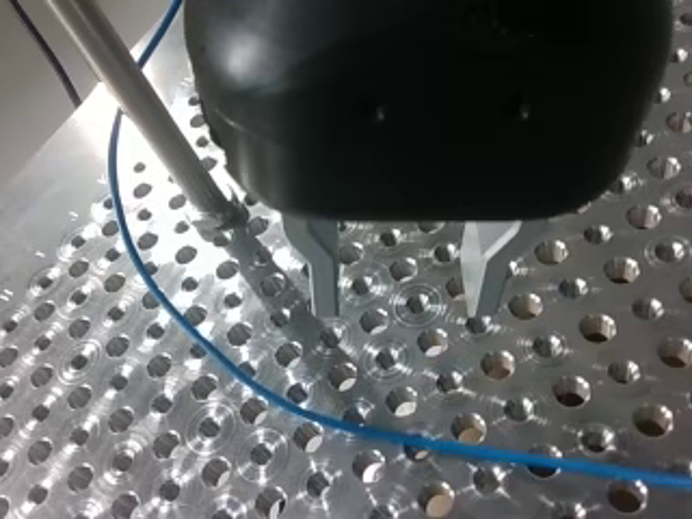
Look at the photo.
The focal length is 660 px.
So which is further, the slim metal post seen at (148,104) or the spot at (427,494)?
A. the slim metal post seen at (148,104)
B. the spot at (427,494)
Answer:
A
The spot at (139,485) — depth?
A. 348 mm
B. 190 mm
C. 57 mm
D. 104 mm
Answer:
B
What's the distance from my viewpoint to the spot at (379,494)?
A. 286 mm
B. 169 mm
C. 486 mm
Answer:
B
